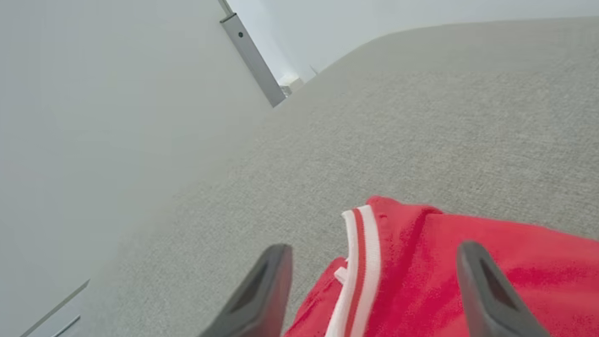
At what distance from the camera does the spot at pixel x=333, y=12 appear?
86.7 centimeters.
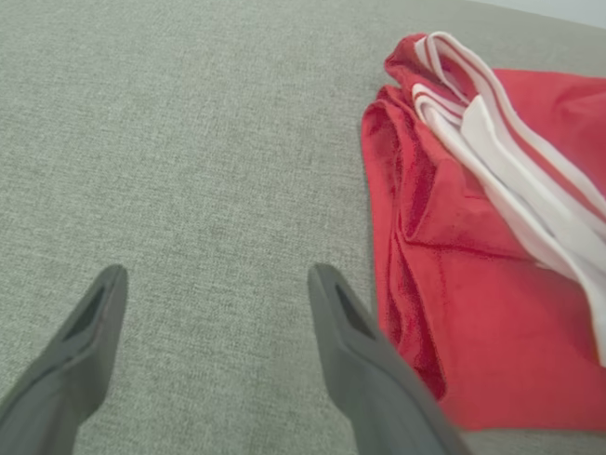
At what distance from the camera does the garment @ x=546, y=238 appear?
16.9 centimeters.
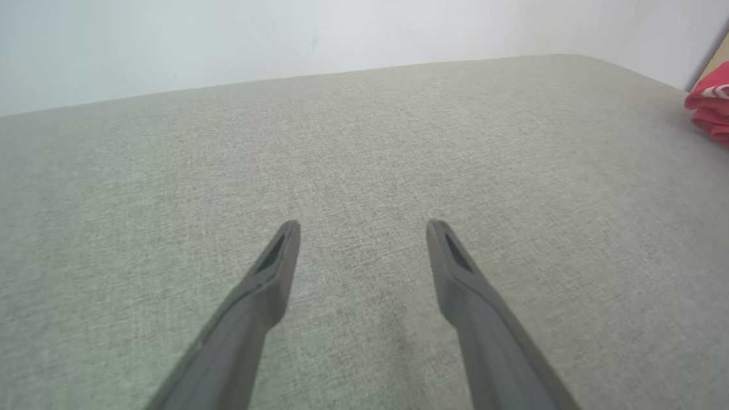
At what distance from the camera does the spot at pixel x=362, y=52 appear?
56.8 centimeters.
